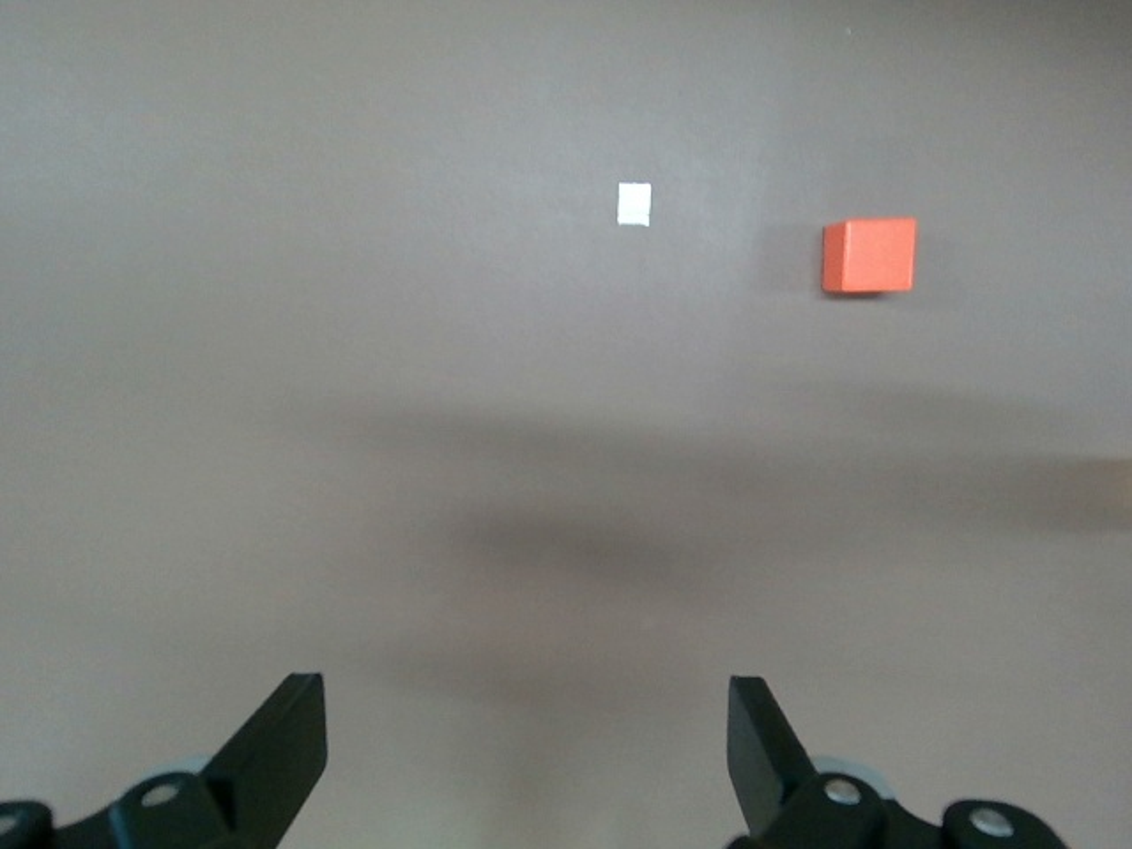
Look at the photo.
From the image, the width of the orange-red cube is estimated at 0.06 m.
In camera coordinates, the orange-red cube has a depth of 0.48 m.
